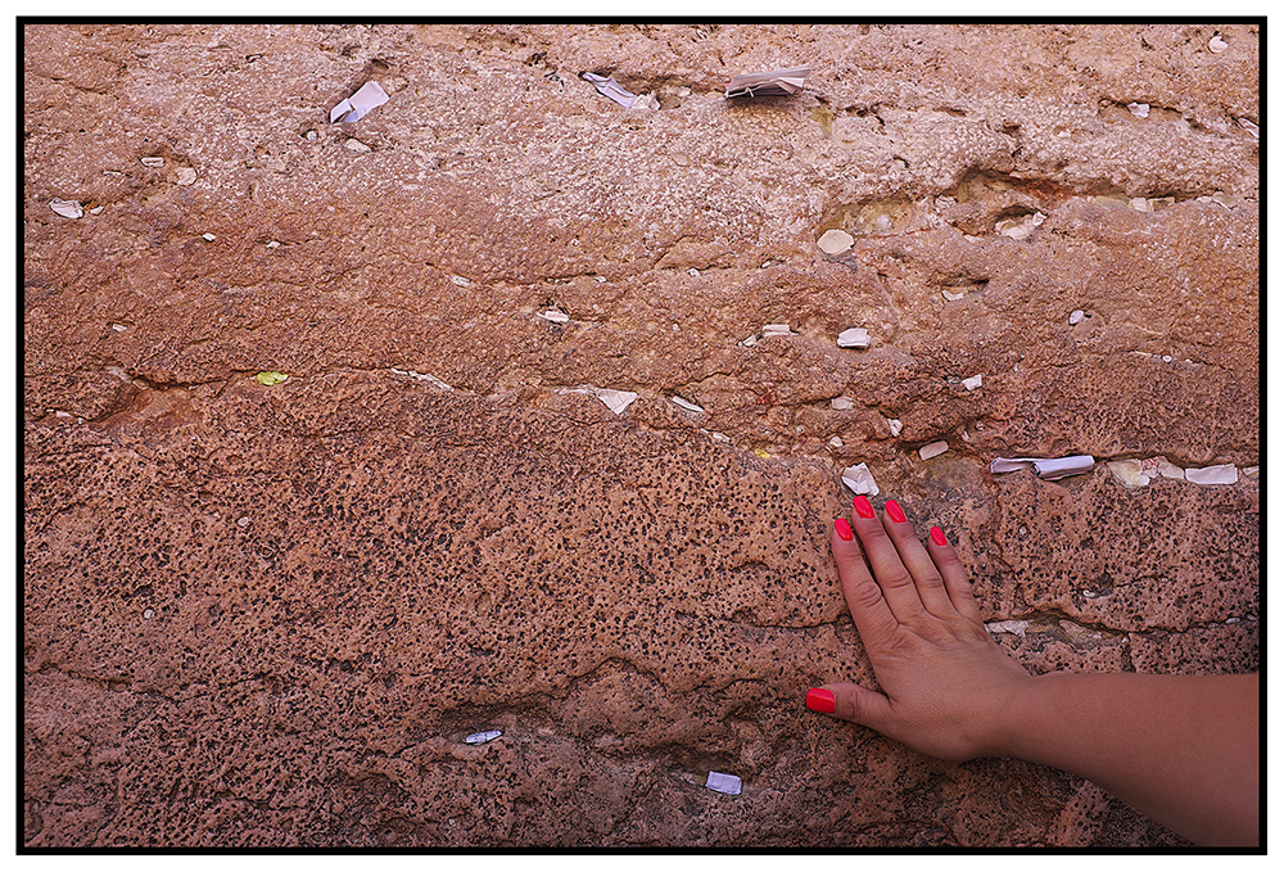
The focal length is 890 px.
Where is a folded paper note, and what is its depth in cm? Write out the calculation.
Location: (1045, 465)
Edge pixels: (990, 465), (1092, 465)
Size in pixels = 1092 - 990 = 102 px
Real size ≈ 6.5 cm
Distance from the camera = focal length * real size / size in pixels = 890 * 6.5 / 102 = 56.7 cm
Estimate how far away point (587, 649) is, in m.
0.546
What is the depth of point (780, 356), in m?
0.579
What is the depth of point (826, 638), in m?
0.555
